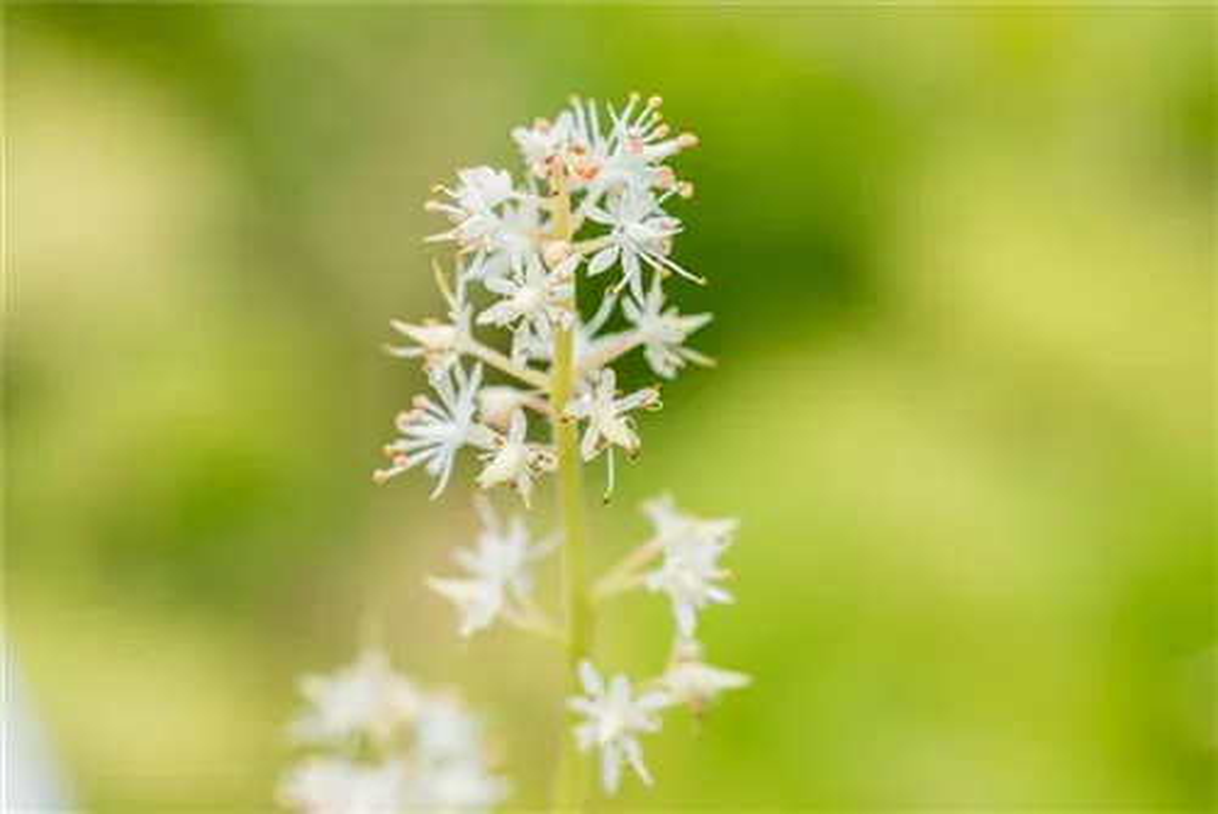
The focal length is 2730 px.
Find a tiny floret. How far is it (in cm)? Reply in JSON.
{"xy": [615, 722], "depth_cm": 18.3}
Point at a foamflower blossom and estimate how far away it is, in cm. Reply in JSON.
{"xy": [437, 427], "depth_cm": 18.5}
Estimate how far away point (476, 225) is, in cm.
17.5
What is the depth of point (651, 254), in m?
0.180
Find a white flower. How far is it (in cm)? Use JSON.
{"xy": [619, 147], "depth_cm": 17.8}
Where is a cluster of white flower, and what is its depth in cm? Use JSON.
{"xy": [542, 296], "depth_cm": 17.0}
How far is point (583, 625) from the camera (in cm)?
18.6
